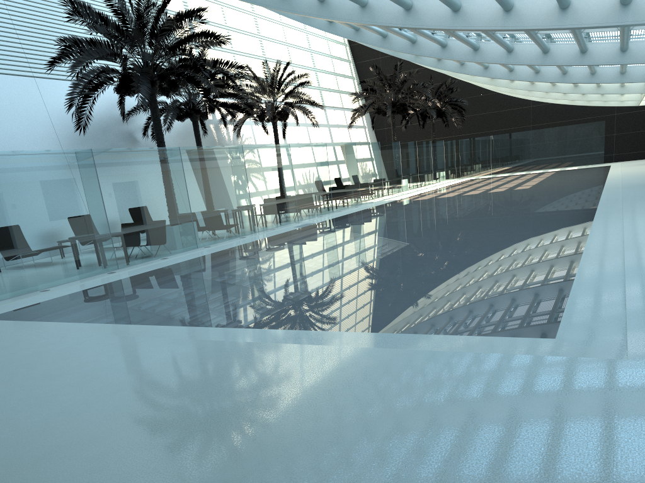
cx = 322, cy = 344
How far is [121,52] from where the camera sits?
551 inches

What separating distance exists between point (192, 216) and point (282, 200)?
470 centimetres

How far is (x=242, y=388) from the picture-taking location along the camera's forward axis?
4.48m

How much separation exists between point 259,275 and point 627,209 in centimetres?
868

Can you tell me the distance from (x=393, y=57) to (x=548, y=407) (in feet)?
141

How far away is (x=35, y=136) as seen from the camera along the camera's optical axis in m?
17.9

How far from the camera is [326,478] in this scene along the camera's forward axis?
3.03 m

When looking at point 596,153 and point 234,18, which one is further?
point 596,153

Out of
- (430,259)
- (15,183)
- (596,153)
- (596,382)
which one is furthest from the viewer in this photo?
(596,153)

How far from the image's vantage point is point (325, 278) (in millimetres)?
8953

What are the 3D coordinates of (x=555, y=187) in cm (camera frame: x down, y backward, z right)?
(-632, -2217, 939)

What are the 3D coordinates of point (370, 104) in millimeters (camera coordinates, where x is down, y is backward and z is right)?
(-12753, -29203, 2562)

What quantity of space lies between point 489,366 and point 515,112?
3918 cm

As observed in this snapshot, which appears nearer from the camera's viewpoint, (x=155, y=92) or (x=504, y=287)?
(x=504, y=287)

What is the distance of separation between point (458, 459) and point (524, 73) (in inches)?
860

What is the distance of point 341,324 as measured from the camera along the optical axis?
619 centimetres

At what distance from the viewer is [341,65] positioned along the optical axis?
130 feet

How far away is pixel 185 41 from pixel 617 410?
48.1ft

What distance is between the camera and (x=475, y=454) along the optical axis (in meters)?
3.10

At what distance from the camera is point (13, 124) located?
17.4 m

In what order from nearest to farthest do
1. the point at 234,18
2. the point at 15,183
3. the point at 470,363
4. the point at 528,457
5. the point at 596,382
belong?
the point at 528,457, the point at 596,382, the point at 470,363, the point at 15,183, the point at 234,18

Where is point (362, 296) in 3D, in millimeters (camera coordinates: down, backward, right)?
(-634, -7391, 538)

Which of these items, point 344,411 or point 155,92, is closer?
point 344,411
